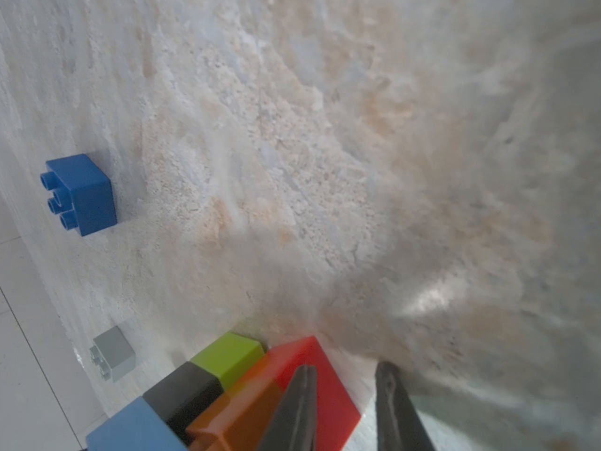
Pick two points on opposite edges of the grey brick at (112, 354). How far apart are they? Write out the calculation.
Physical size ≈ 4.0 cm
Opposite edges: (100, 334), (124, 374)
Apparent size = sqrt((124 - 100)^2 + (374 - 334)^2) = 47 px
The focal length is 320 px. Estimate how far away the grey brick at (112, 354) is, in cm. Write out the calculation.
Distance = focal length * physical size / apparent size = 320 * 4.0 / 47 = 27.2 cm
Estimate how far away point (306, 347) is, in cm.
11.0
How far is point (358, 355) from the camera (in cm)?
10.2
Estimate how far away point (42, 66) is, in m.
0.195
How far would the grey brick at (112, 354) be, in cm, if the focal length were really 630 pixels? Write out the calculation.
Distance = focal length * physical size / apparent size = 630 * 4.0 / 47 = 53.6 cm
